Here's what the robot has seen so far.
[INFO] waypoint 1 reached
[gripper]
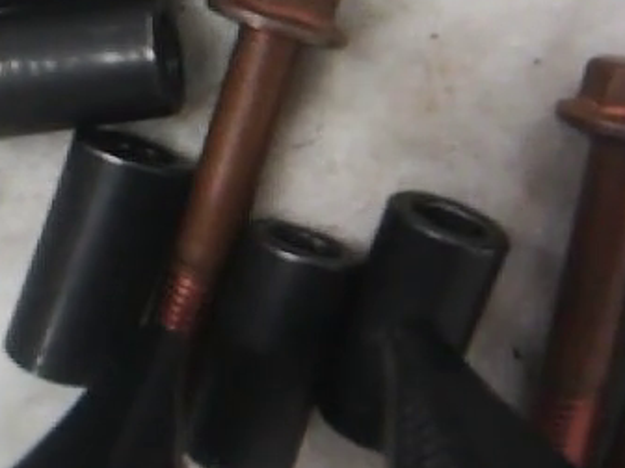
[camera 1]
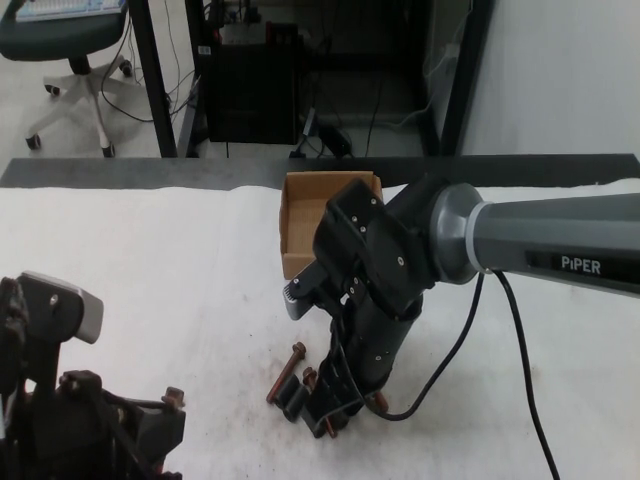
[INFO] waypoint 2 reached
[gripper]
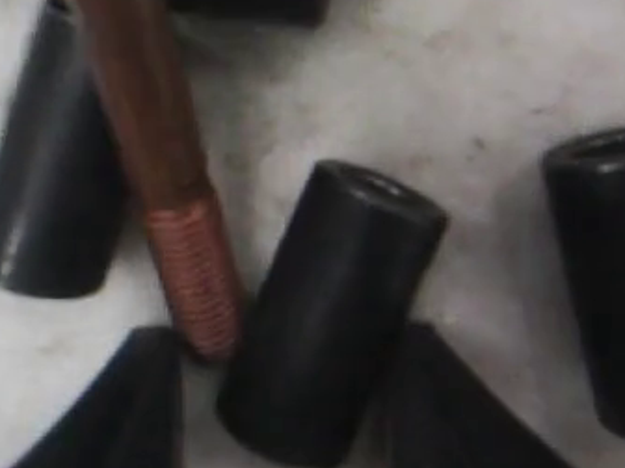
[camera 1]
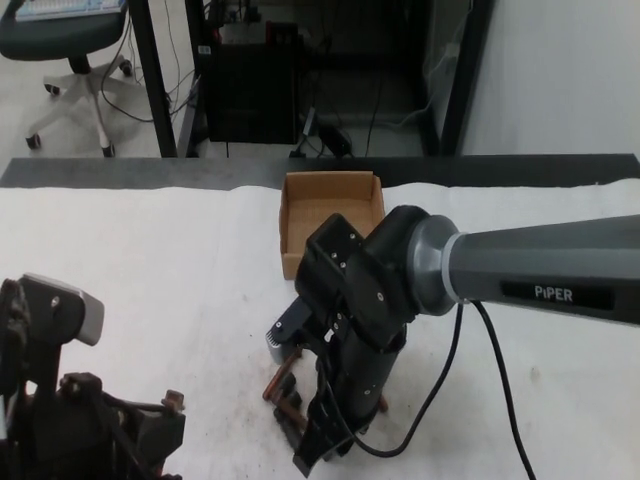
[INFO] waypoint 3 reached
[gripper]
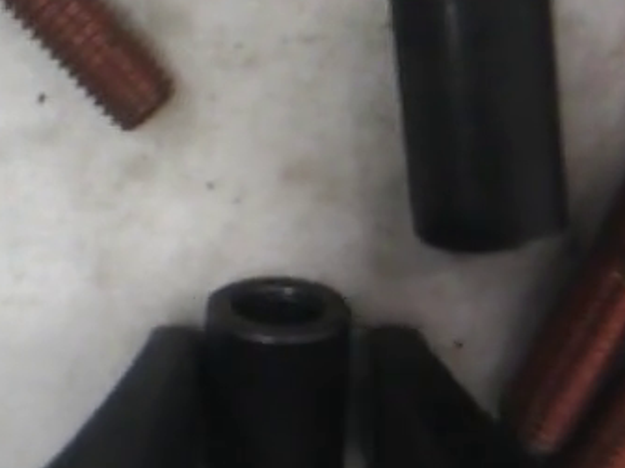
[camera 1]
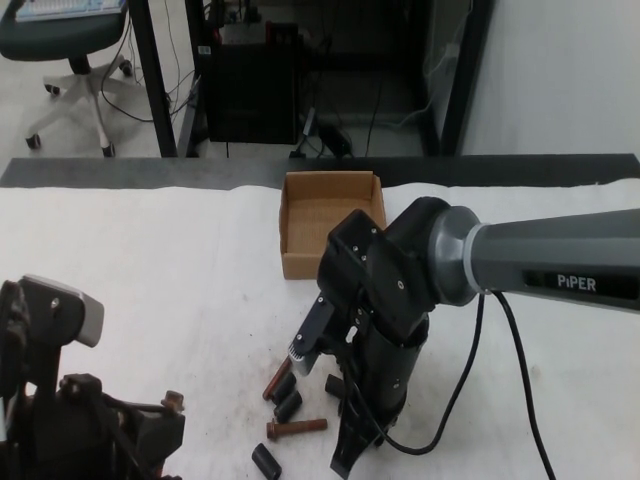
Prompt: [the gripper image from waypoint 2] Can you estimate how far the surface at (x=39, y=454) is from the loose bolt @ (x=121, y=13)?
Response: Approximately 0.042 metres.

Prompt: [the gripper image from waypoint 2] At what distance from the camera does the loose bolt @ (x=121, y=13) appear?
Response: Approximately 0.085 metres.

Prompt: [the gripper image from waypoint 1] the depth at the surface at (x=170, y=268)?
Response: Approximately 0.130 metres.

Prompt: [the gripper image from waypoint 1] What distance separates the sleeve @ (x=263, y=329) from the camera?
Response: Approximately 0.125 metres.

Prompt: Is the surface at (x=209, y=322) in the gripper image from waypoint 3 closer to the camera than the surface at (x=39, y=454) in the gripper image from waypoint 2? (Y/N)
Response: N.

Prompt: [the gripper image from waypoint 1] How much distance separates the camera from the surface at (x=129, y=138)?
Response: Approximately 0.131 metres.

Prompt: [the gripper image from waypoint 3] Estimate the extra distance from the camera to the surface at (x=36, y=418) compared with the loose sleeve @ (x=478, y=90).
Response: Approximately 0.028 metres.

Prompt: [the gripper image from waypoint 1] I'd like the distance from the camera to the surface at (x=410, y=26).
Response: Approximately 0.129 metres.

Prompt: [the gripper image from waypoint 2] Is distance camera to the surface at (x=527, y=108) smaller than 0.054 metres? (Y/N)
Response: N.

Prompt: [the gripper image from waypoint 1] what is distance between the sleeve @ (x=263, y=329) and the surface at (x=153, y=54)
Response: Approximately 0.040 metres.

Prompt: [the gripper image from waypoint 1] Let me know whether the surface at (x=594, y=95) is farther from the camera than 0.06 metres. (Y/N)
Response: Y.

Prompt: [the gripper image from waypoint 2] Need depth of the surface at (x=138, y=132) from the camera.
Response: Approximately 0.094 metres.

